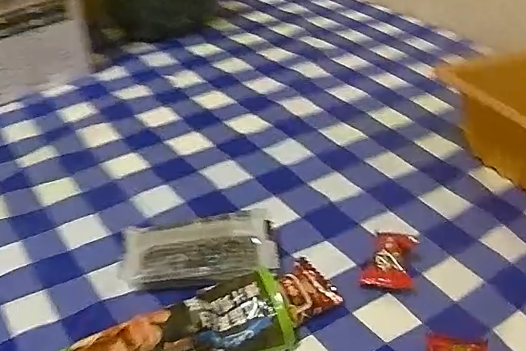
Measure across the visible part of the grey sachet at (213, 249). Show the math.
Real size ≈ 8.8 cm
Opposite edges: (121, 264), (275, 240)
Apparent size = √((275 − 121)² + (264 − 240)²) = 156 px
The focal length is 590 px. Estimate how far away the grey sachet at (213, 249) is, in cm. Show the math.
Depth = focal length × real size / apparent size = 590 × 8.8 / 156 = 33.3 cm
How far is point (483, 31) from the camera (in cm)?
60.2
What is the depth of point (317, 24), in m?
0.655
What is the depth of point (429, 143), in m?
0.443
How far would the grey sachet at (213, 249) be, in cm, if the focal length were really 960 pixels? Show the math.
Depth = focal length × real size / apparent size = 960 × 8.8 / 156 = 54.2 cm
